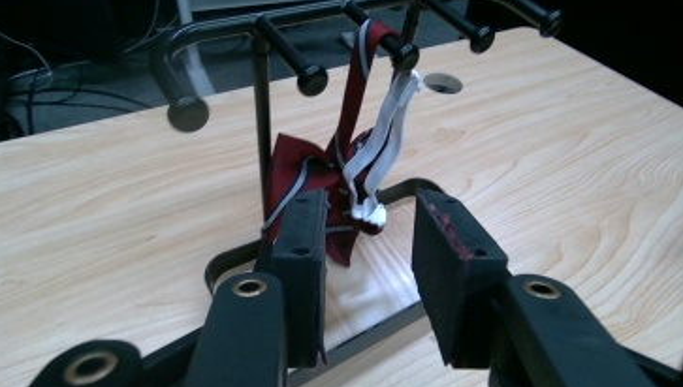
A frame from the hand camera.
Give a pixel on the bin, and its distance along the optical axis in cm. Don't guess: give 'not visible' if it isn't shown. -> not visible
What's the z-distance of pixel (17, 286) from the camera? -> Pixel (17, 286) appears at a camera distance of 27.8 cm.
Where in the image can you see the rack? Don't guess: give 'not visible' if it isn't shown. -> (262, 117)
